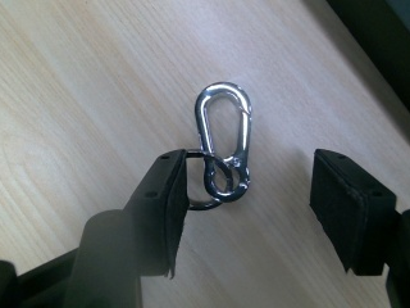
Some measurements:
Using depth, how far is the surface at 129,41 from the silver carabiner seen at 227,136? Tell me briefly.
Looks like 59 mm.
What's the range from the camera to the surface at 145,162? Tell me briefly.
About 125 mm.
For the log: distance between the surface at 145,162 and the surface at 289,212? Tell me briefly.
That's roughly 66 mm.
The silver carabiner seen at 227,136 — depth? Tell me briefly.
Roughly 119 mm from the viewpoint.
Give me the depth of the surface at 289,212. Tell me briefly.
Looks like 118 mm.
